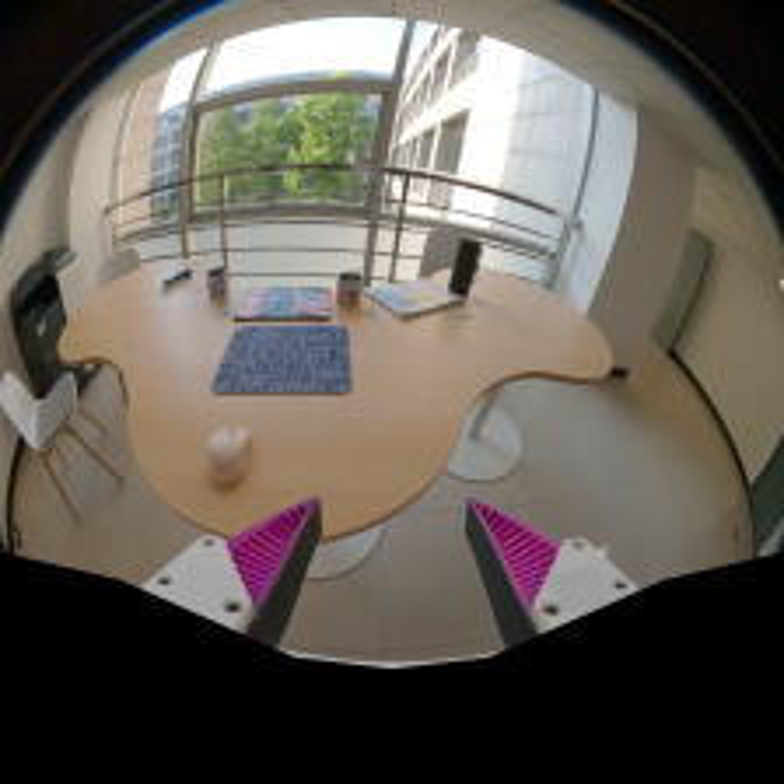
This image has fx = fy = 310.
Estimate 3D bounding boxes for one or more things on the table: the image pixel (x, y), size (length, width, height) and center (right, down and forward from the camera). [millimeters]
1. white computer mouse: [229, 449], [96, 70, 42], [-265, 100, 440] mm

